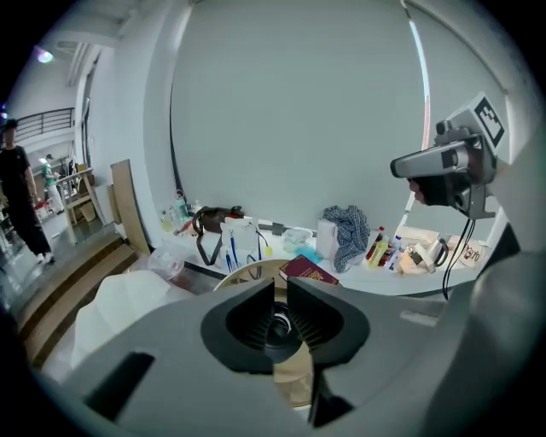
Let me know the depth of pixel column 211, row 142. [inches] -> 29.7 in
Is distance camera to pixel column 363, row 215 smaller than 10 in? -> no
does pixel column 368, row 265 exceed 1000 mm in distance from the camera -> no
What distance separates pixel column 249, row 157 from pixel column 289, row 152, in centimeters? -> 24.9 cm
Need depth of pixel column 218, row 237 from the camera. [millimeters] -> 874 mm
